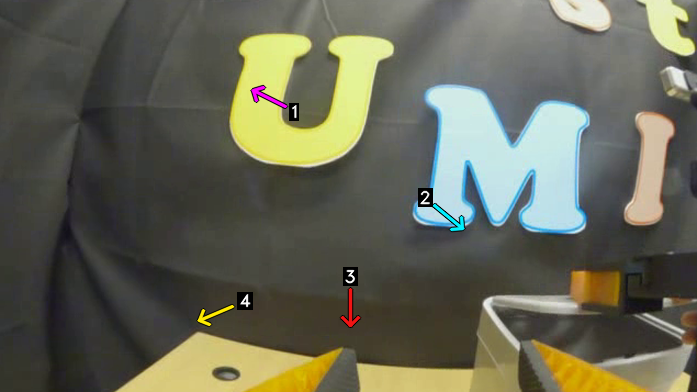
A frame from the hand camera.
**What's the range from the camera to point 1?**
approx. 0.752 m

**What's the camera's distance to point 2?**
approx. 0.706 m

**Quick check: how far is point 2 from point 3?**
approx. 0.344 m

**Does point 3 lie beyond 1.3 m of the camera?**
no

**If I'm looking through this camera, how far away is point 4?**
approx. 0.772 m

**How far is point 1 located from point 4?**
approx. 0.625 m

